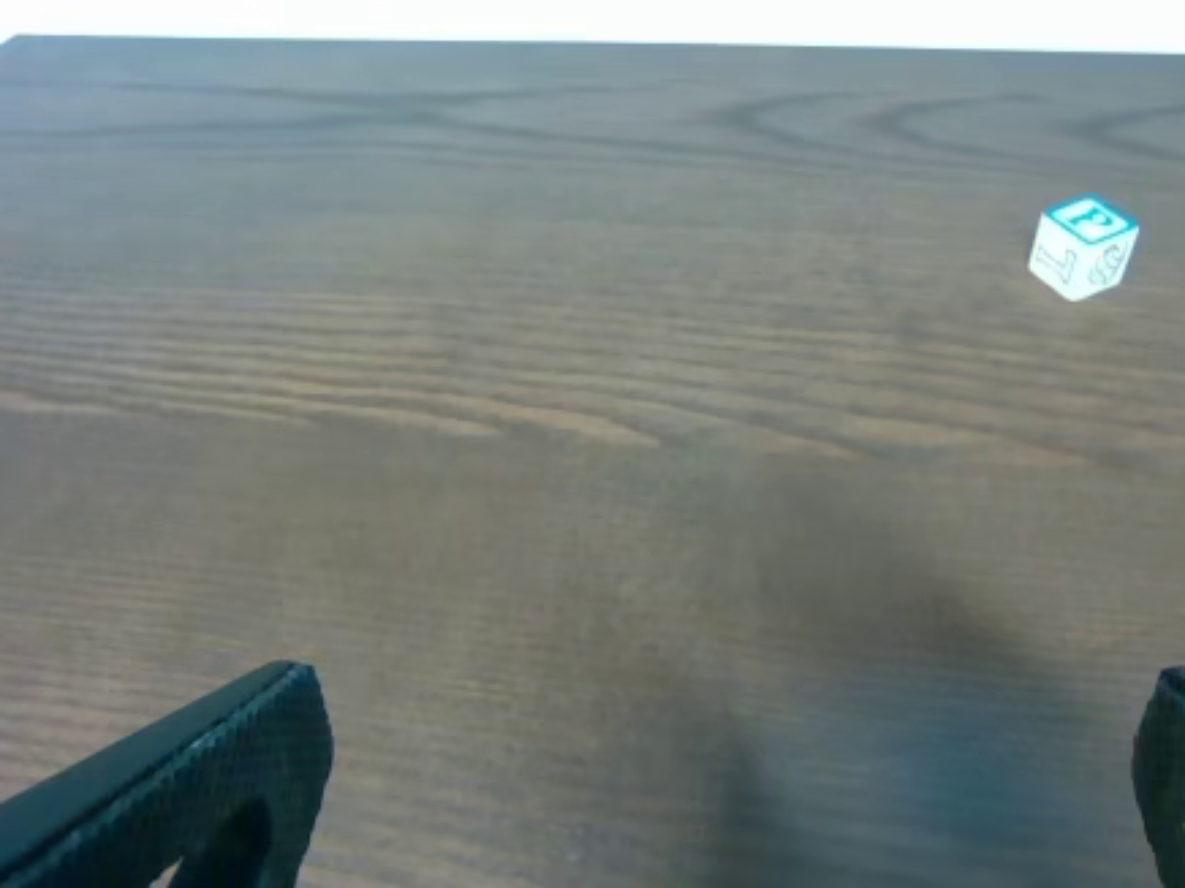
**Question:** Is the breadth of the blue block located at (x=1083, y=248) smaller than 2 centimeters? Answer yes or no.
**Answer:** no

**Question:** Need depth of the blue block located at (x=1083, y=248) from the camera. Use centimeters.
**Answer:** 36.6 centimeters

